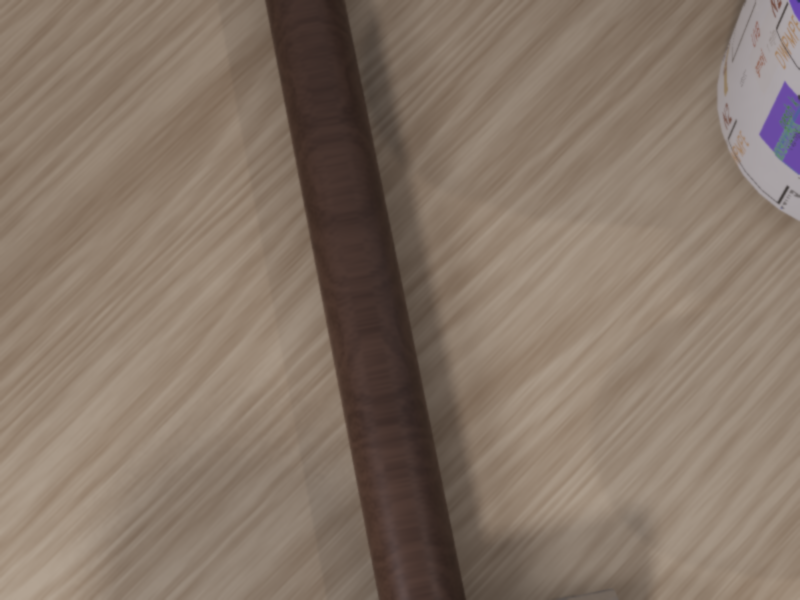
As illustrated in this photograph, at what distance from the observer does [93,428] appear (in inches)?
22.07

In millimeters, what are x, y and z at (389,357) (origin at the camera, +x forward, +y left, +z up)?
(538, 3, -17)

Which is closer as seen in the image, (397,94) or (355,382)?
(355,382)

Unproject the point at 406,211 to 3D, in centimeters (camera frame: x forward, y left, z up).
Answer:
(57.6, -0.2, 2.8)

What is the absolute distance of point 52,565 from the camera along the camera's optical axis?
0.550 meters

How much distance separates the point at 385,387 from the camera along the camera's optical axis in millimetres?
535

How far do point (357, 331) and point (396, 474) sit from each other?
44 mm

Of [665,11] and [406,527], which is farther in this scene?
[665,11]

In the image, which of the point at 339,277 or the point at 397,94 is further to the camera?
the point at 397,94

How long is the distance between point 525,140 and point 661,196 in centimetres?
4.7

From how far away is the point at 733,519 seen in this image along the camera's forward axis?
54.8 cm

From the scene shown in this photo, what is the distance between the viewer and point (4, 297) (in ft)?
1.877

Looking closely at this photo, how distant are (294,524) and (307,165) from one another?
0.359ft

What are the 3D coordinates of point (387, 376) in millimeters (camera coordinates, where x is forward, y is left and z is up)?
(536, 4, -23)

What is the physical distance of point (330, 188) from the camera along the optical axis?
55.2 cm

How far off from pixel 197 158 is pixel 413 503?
0.448 feet

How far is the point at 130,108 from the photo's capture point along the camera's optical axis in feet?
1.925

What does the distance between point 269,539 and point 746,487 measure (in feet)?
0.476

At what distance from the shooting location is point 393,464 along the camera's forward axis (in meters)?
0.530

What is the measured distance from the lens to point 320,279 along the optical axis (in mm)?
553

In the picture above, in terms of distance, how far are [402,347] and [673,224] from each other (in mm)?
98
